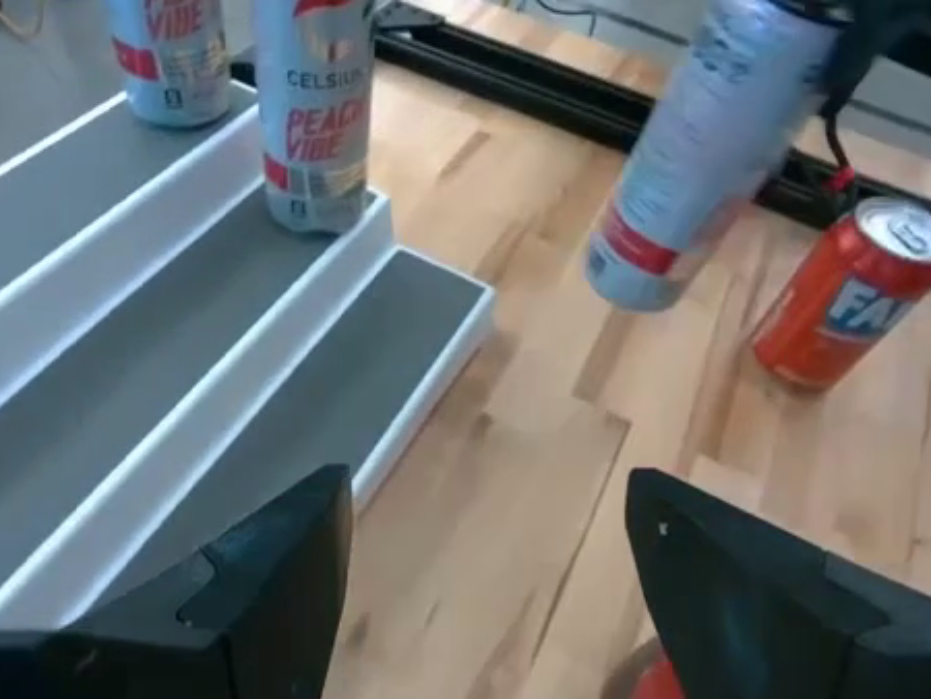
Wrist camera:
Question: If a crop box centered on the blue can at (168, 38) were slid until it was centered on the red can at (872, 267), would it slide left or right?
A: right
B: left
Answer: A

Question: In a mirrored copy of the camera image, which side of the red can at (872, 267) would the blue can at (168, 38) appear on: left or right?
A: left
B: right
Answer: B

